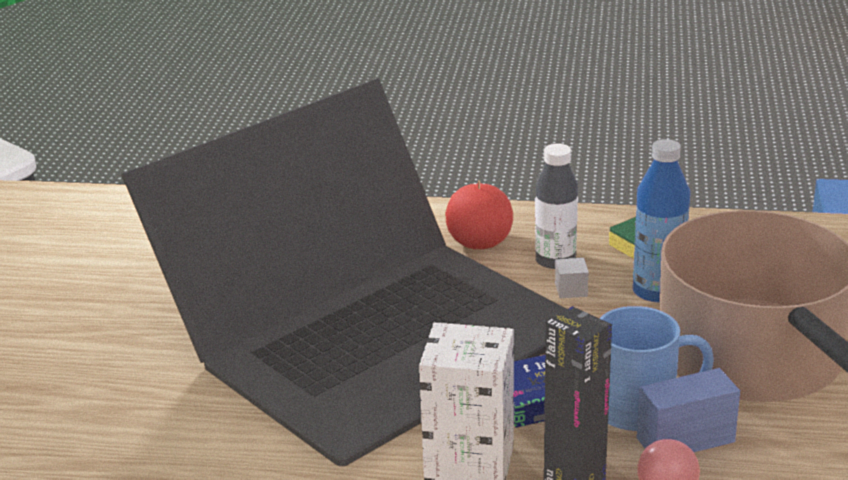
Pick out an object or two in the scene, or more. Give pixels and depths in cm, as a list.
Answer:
- box [467,402]: 126.3 cm
- mug [643,363]: 134.3 cm

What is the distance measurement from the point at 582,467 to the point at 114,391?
1.700ft

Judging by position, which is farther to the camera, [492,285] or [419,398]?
[492,285]

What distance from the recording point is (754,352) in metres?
1.39

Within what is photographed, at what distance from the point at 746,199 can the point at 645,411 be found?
6.446ft

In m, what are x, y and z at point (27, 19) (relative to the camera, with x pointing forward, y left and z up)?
(4.396, 1.250, 0.695)

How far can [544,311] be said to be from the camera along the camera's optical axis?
61.27 inches

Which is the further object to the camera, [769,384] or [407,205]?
[407,205]

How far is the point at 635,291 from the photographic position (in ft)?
5.26

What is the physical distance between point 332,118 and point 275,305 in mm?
236

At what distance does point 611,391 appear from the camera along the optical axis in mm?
1373

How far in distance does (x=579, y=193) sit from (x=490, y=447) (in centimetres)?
202.6

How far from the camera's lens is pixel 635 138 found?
3.51 meters

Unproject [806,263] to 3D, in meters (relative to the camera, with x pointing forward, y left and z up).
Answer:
(1.525, -0.418, -0.026)

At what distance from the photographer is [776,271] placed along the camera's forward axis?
1.55 meters

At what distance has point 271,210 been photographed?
1.57 metres

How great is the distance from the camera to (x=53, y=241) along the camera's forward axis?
1756 mm

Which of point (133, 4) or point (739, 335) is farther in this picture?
point (133, 4)
